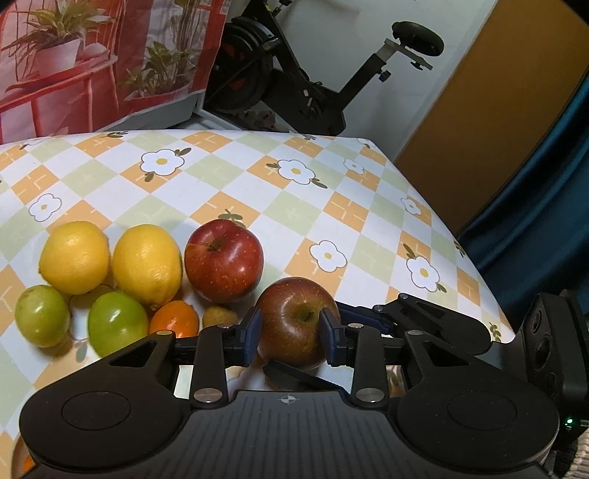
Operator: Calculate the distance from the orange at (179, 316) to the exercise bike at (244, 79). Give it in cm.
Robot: 121.4cm.
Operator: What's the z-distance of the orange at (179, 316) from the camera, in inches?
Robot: 6.8in.
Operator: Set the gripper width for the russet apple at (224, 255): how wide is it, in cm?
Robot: 5.9cm.
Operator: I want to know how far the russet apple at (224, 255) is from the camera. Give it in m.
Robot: 0.187m.
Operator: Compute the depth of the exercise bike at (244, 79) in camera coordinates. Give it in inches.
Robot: 42.0in.
